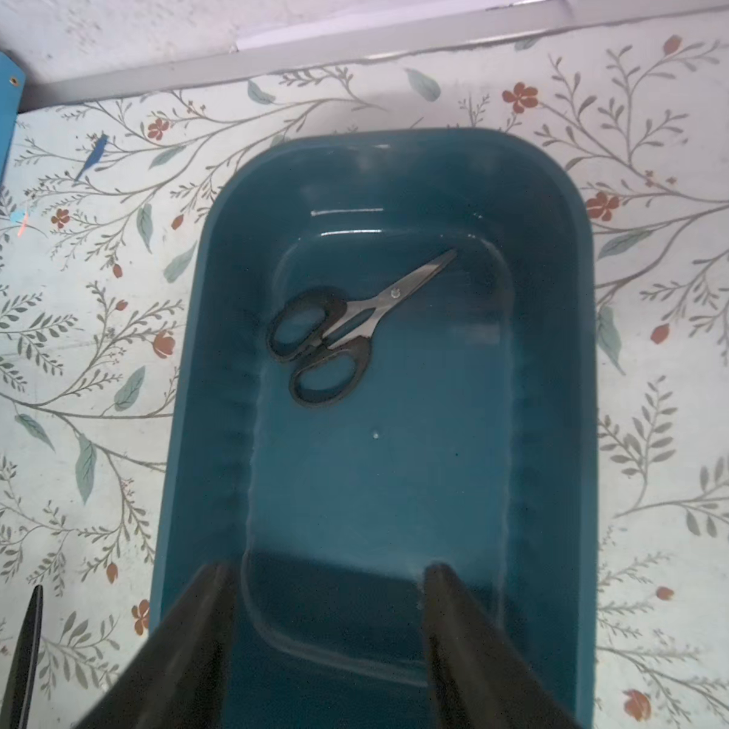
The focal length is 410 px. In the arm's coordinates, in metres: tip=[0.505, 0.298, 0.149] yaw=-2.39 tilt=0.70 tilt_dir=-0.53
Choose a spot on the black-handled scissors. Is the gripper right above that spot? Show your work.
Black-handled scissors: at (323, 345)
Where the gripper would land: (381, 512)
Offset right in the picture ≈ -0.032 m
Offset up in the picture ≈ 0.086 m
Picture right, in the arm's axes = (cos(yaw), sin(yaw)) = (cos(-2.39), sin(-2.39)) = (-0.731, -0.683)
Picture up, in the arm's axes = (-sin(yaw), cos(yaw)) = (0.683, -0.731)
Move = offset right × picture right + offset up × picture up = -0.032 × (-0.731, -0.683) + 0.086 × (0.683, -0.731) = (0.082, -0.041) m
New position = tip + move = (0.505, 0.298) + (0.082, -0.041) = (0.587, 0.257) m
Distance to move = √(0.082² + (-0.041)²) = 0.092 m
Lined up (within 0.02 m)? 0.092 ≥ 0.02, so no
